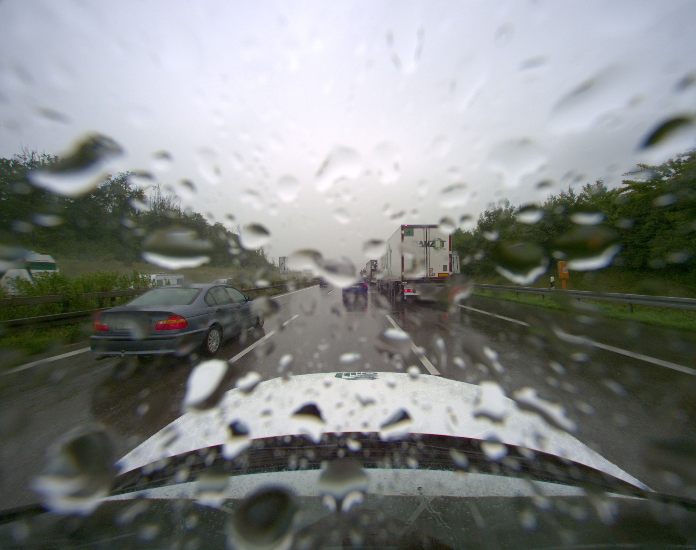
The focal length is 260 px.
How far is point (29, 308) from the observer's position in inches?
243

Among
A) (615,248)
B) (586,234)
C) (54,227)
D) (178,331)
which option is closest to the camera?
(178,331)

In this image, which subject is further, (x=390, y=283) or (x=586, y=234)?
(x=586, y=234)

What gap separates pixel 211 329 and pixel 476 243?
27443 millimetres

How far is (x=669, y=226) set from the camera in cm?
1112

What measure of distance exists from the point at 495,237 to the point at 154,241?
2888 inches

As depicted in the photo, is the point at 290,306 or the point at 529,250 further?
the point at 290,306

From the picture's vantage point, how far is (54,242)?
6076 cm

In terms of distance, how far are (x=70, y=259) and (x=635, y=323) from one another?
25685 mm

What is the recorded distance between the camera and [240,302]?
6.46 metres

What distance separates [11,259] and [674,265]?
2968 cm

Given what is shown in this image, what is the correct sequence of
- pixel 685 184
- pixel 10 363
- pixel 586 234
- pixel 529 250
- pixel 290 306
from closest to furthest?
1. pixel 10 363
2. pixel 685 184
3. pixel 586 234
4. pixel 529 250
5. pixel 290 306

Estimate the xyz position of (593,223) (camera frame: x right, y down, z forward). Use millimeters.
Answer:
(12761, -2635, 13840)

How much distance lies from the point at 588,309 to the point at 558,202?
32.8ft

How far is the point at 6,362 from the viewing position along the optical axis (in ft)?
16.7

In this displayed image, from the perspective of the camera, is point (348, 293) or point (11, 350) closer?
point (11, 350)

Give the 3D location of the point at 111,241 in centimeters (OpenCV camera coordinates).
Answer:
(-6031, -796, 6497)

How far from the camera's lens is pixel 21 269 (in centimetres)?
1254

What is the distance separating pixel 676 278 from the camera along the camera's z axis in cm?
1068

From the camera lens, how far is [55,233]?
200ft

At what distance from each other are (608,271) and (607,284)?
1069 mm

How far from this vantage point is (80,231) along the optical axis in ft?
227

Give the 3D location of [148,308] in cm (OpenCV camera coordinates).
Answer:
(-312, 53, 399)
